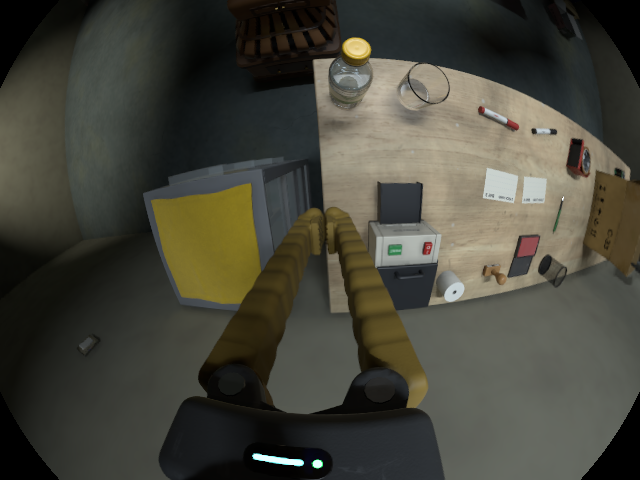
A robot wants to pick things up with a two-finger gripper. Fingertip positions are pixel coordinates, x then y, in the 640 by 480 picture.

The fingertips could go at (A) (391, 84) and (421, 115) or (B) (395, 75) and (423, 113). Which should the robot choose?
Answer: B

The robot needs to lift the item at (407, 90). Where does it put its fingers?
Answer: [[395, 77], [424, 112]]

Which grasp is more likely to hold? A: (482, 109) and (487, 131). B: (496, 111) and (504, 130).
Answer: B

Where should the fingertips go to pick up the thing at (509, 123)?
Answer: [[495, 108], [500, 129]]

